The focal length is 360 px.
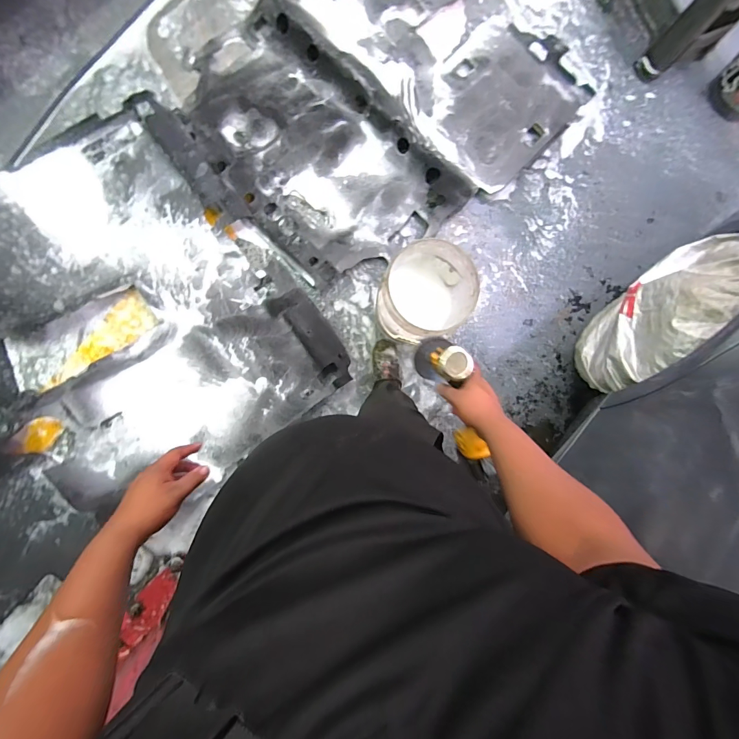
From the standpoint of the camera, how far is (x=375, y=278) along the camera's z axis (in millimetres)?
1454

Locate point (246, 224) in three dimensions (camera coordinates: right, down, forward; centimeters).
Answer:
(-46.5, -55.1, 137.7)

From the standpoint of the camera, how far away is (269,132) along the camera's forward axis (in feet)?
4.667

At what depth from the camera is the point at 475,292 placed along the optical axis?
1.159 meters

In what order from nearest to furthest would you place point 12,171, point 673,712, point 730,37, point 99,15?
1. point 673,712
2. point 12,171
3. point 99,15
4. point 730,37

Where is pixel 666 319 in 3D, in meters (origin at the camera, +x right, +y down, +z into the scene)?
(0.897, -0.150, 1.097)

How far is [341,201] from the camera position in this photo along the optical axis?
1437 millimetres

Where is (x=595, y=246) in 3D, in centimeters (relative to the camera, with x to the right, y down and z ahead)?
(97.7, -53.1, 157.2)

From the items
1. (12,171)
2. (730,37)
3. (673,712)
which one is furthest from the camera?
(730,37)

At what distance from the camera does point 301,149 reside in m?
1.402

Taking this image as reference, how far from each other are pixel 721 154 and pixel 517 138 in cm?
96.9

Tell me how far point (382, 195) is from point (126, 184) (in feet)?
3.050

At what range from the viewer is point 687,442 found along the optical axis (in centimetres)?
116.6

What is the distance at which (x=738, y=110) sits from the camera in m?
1.605

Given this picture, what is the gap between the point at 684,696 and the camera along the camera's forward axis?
0.505ft

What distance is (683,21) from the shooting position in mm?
1409

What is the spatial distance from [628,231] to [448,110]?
0.932 metres

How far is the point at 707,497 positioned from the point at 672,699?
3.931ft

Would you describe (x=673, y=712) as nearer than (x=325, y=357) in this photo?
Yes

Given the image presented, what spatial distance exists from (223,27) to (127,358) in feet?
4.377

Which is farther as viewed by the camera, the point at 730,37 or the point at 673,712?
the point at 730,37

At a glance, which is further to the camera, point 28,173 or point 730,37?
point 730,37

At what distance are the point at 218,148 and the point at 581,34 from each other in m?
1.636
